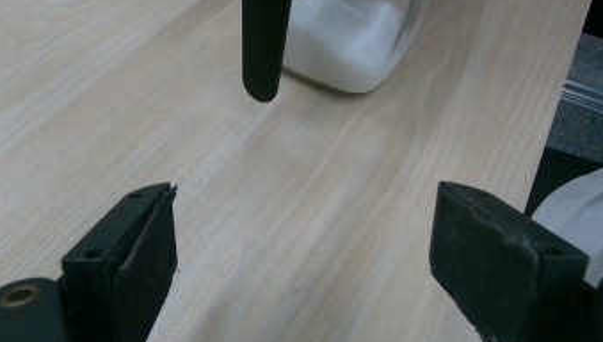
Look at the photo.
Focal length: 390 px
Estimate how far from the lens the container at (351, 45) is. Report lengths in mm.
=> 208 mm
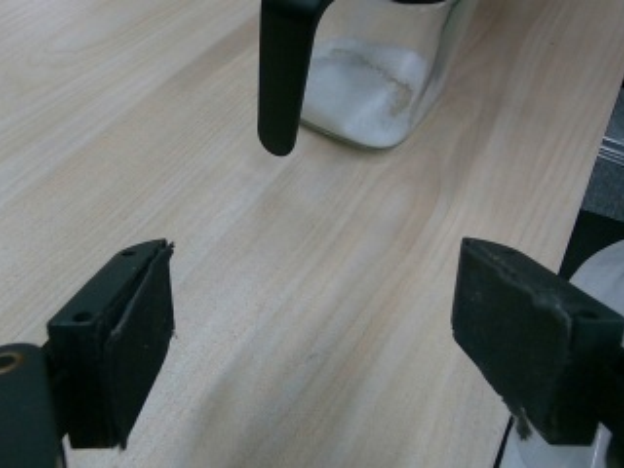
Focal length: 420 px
Estimate how far from the lens the point at (437, 398) is. Report lengths in mm.
=> 134 mm
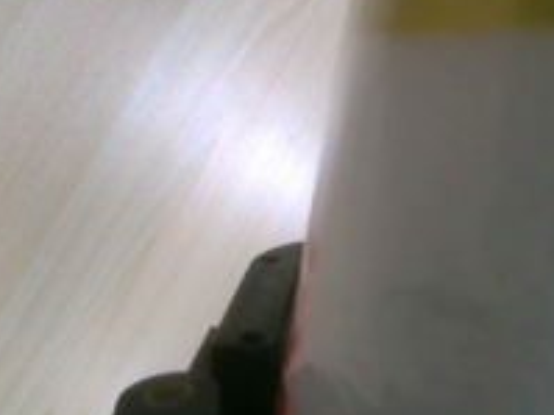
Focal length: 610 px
Estimate how far from the lens the point at (251, 146) is. Report lengths in mm.
=> 345 mm
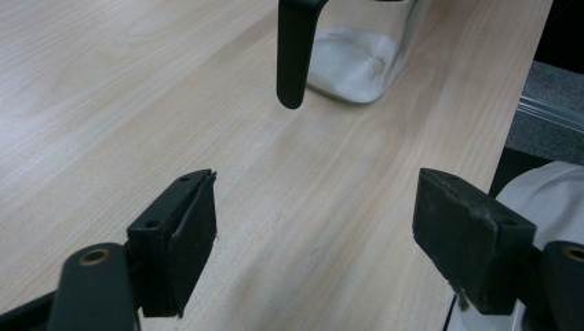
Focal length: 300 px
Estimate how far from the lens the jar at (354, 58) is. Report lengths in mm.
=> 216 mm
